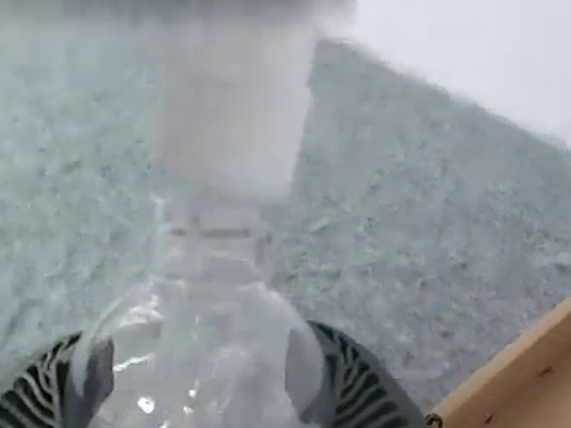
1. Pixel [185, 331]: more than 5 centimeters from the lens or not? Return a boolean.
true
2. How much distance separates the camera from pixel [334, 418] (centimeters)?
9.8 centimeters
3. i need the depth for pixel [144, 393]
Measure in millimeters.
107 millimeters
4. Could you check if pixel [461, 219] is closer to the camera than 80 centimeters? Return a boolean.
true
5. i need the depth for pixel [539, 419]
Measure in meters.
0.322 meters
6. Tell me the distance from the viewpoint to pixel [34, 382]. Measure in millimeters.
95 millimeters
